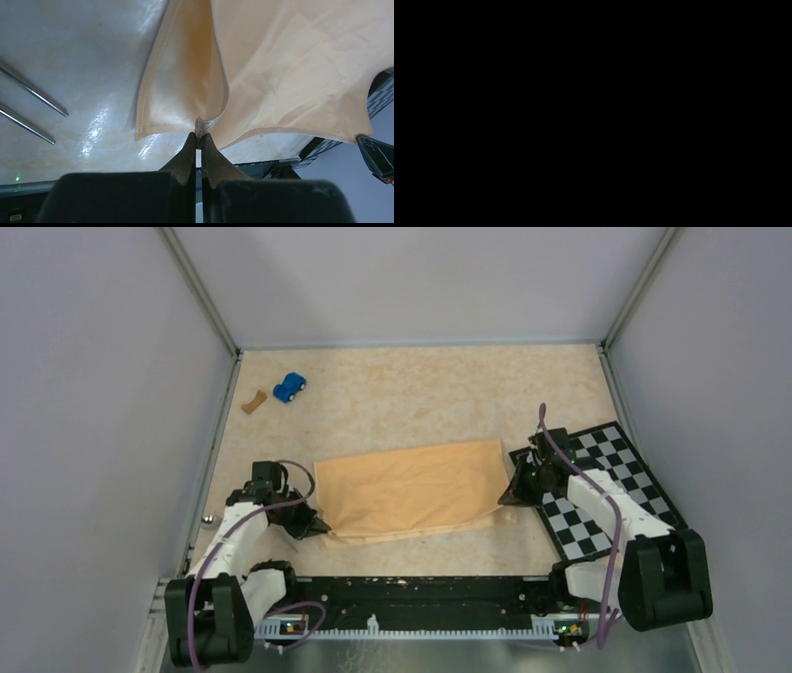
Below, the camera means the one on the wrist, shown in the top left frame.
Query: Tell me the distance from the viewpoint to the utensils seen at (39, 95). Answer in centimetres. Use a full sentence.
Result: The utensils seen at (39, 95) lie at roughly 12.1 cm from the camera.
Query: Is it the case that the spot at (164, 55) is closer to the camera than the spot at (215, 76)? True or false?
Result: True
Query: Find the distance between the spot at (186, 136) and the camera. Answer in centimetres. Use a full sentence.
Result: The image puts the spot at (186, 136) at a depth of 23.6 cm.
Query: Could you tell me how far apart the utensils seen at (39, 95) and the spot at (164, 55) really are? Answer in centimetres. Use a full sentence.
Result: The utensils seen at (39, 95) and the spot at (164, 55) sit about 8.3 cm from each other.
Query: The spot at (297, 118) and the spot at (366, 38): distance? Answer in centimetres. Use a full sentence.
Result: The distance from the spot at (297, 118) to the spot at (366, 38) is 15.4 cm.
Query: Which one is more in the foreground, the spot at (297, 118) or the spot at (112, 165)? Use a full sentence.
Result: Between the spot at (112, 165) and the spot at (297, 118), the nearer to the camera turns out to be the spot at (112, 165).
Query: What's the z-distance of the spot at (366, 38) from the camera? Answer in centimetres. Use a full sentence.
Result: From the viewpoint of this photo, the spot at (366, 38) is 28.8 cm away.
